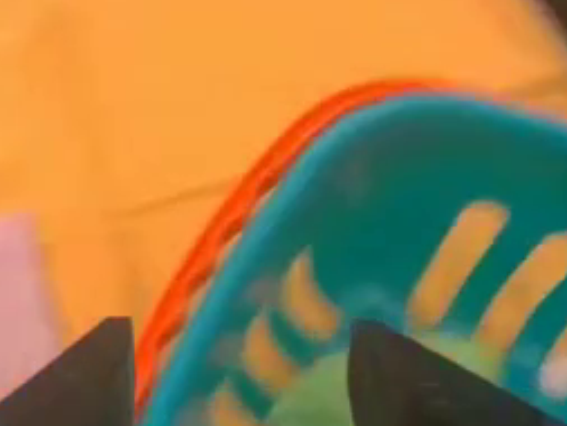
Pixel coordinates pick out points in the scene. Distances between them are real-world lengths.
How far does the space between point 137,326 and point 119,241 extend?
3.9cm

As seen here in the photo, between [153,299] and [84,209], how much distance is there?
52 mm

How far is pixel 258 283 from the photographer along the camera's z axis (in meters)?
0.223

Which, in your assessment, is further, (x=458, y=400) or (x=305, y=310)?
(x=305, y=310)

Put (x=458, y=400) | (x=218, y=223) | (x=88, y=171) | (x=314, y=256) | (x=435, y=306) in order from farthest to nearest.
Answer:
(x=88, y=171), (x=435, y=306), (x=314, y=256), (x=218, y=223), (x=458, y=400)

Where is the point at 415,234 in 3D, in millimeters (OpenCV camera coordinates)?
(46, 8, 274)

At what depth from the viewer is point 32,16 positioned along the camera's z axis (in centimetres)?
35.4

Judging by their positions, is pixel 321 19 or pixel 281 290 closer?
pixel 281 290

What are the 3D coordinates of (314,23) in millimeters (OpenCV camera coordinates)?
(13, -90, 361)

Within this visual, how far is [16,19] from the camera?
0.353 m

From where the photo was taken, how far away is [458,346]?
291mm

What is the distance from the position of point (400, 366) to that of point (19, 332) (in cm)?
22.6

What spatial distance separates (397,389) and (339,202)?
0.162 meters

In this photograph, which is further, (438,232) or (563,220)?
(438,232)

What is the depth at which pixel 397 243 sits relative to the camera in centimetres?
27.9

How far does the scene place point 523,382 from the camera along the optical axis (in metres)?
0.289

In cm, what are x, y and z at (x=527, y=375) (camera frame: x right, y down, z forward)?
(9.1, 6.2, 29.0)

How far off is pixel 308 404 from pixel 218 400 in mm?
40

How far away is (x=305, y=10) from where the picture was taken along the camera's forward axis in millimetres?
365

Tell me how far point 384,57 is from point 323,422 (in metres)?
0.179

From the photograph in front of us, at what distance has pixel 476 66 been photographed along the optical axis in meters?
0.355

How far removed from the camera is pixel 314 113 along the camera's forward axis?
0.235 metres

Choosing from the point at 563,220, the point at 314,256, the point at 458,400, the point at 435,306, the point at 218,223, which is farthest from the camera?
the point at 435,306
